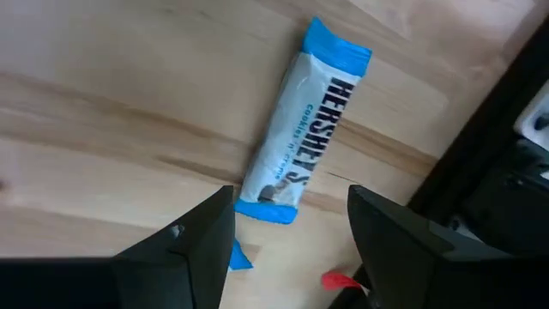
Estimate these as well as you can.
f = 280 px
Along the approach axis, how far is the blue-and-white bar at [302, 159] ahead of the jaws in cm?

2.3 cm

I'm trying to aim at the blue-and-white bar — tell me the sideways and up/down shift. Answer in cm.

right: 0.2 cm / up: 0.8 cm

